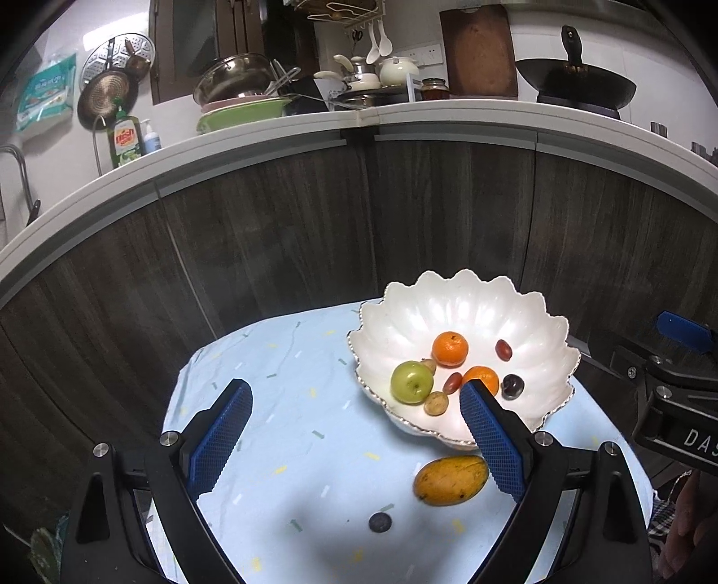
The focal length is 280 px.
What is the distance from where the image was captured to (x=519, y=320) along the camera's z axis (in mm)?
352

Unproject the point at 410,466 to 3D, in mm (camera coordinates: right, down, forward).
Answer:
(57, 167, 247)

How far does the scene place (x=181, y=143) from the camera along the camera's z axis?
0.998ft

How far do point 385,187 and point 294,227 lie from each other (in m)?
0.22

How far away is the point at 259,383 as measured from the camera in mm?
359

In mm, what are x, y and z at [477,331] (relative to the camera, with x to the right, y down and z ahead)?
(181, 39, 385)

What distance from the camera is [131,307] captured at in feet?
1.16

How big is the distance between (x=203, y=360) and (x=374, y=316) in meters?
0.29

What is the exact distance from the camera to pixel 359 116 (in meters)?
0.50

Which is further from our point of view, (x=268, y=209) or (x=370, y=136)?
(x=370, y=136)

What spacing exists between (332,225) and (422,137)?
27.3 cm

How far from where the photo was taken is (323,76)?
78.5 centimetres

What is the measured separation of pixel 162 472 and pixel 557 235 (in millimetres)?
510

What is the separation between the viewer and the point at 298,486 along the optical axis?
0.24 meters

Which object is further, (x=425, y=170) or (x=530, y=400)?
(x=425, y=170)

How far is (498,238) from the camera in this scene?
44.0cm

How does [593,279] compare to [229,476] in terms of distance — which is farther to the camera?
[593,279]

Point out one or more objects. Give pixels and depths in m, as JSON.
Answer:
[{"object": "tabletop", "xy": [278, 404], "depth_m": 0.329}]
